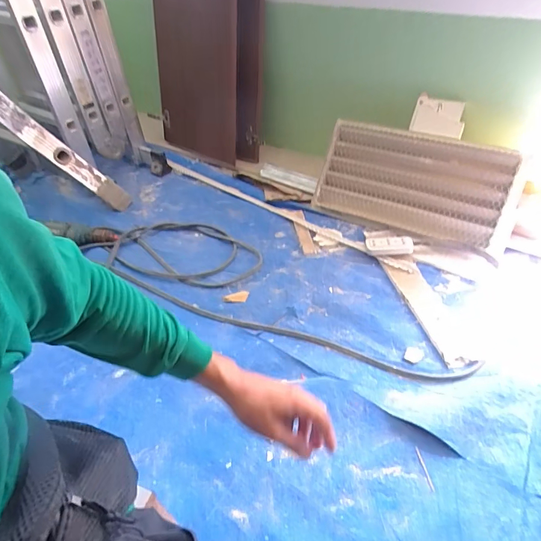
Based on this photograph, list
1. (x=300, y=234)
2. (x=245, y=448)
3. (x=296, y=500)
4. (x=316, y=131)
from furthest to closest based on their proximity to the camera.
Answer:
(x=316, y=131) → (x=300, y=234) → (x=245, y=448) → (x=296, y=500)

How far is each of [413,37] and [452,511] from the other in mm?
1108

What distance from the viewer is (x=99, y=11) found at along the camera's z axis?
114.4cm

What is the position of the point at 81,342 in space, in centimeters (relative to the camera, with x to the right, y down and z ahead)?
(-21.5, 8.1, 44.9)

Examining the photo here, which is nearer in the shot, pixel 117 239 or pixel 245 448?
pixel 245 448

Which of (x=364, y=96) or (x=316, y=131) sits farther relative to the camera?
(x=316, y=131)

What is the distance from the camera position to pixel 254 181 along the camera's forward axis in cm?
128.4

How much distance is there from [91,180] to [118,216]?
0.437 feet

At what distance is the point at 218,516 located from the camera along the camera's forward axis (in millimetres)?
645

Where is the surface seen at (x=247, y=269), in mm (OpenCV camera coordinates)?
(-62, -4, 1032)

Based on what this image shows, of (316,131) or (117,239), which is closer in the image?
(117,239)

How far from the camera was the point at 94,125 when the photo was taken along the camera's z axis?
1271 mm

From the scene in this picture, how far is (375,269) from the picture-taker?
3.306 feet

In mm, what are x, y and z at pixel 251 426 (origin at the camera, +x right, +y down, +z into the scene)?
(-23, 196, 495)

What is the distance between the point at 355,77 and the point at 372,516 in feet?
4.169

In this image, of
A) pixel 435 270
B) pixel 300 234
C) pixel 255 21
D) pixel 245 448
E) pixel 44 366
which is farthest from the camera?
pixel 255 21

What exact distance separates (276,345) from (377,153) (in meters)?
0.606

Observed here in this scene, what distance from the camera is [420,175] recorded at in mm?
1029

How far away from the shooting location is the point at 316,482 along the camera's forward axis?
2.206ft

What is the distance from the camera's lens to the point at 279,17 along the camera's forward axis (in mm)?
1190

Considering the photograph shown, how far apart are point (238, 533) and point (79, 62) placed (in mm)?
1264

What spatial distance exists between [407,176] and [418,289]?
314 millimetres

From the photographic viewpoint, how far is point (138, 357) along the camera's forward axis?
463 mm
